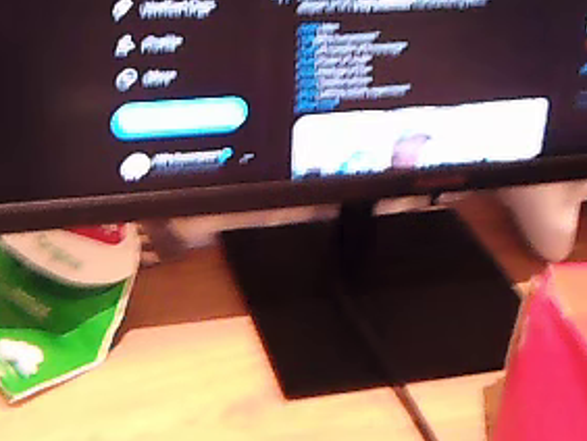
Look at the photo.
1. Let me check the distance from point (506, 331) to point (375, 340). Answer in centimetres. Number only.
9.6
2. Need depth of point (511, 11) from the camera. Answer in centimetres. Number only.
51.9
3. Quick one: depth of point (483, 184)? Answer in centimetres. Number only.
56.0
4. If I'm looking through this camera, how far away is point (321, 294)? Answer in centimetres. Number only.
68.0
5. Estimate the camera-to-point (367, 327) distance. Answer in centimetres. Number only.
64.1
